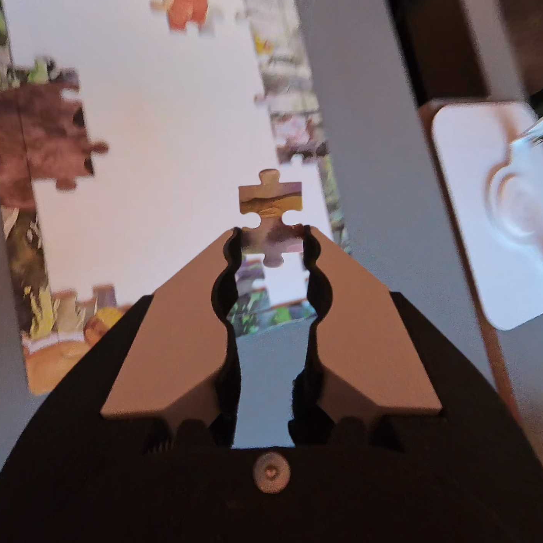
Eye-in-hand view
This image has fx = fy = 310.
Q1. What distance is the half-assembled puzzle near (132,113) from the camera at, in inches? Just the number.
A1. 7.7

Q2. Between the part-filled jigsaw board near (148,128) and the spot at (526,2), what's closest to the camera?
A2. part-filled jigsaw board near (148,128)

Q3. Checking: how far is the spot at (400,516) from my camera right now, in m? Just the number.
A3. 0.047

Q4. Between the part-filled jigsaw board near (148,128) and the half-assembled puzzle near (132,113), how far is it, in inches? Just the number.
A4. 0.5

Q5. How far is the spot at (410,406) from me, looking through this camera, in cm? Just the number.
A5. 6.5

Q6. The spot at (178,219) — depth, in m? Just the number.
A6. 0.201

